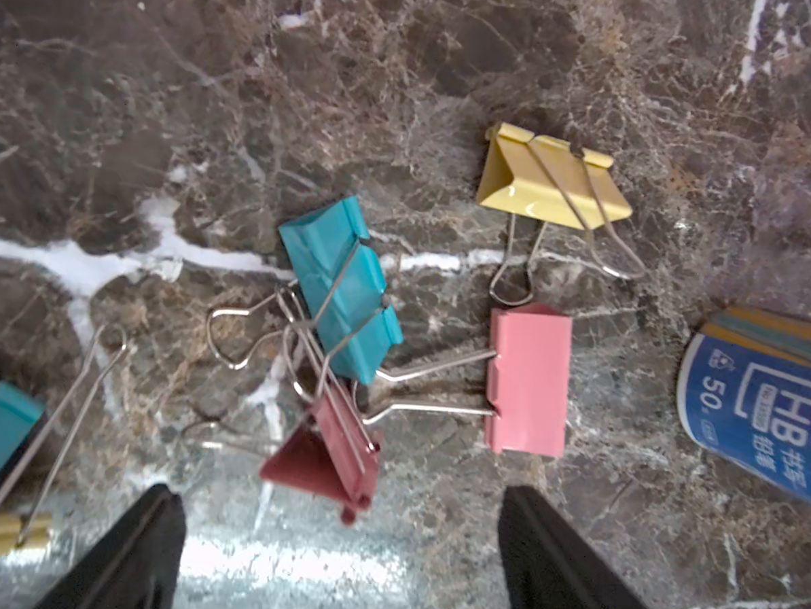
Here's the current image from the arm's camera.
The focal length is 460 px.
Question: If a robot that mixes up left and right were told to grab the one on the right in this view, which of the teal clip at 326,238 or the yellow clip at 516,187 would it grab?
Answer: the teal clip

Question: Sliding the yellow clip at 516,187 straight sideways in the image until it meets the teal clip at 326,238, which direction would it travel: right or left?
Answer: left

